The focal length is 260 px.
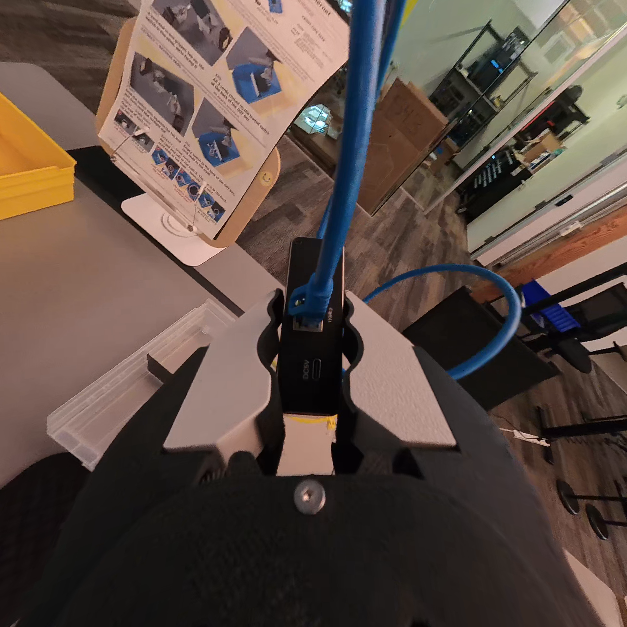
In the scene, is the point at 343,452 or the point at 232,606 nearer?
the point at 232,606

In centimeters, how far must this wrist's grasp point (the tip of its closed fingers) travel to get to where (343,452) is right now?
53.5

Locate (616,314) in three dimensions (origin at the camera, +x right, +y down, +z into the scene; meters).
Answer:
(1.968, 0.007, 1.707)

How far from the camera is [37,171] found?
1.515 ft

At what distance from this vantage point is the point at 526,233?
3.320 m

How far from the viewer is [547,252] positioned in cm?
224.3

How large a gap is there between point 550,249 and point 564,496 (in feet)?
6.861

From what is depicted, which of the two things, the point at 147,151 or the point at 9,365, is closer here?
the point at 9,365

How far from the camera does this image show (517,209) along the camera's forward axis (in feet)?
11.627

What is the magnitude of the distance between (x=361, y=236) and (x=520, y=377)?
193.3 centimetres

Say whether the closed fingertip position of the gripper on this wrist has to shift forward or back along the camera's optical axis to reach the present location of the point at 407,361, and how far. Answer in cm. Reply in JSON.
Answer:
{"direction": "back", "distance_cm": 6.6}

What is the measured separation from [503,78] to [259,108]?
21.457 ft

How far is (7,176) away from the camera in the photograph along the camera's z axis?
0.432m

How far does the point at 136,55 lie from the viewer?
1.439 feet

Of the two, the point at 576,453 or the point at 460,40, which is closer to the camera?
the point at 576,453

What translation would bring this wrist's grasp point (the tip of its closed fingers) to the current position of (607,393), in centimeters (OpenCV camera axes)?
(459.2, 126.8, 395.2)

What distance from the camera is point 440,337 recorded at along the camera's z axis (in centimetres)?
84.2

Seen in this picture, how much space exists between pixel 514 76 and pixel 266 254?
589.4cm

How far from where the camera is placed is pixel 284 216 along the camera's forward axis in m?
2.070

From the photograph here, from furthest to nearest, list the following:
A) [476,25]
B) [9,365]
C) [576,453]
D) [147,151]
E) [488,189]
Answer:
[476,25], [488,189], [576,453], [147,151], [9,365]

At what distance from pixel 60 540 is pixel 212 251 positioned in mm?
711

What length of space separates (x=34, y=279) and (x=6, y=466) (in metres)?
0.304

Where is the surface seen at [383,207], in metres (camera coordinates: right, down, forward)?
(0.831, -1.247, 3.105)

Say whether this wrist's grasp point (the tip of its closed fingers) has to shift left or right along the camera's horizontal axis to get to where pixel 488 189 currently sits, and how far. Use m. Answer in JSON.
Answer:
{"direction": "right", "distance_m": 2.725}

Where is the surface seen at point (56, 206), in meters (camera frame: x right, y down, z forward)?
(-0.534, -0.222, 0.547)

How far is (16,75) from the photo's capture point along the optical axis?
2.079 feet

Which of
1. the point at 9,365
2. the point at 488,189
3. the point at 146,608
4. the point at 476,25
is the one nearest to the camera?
the point at 146,608
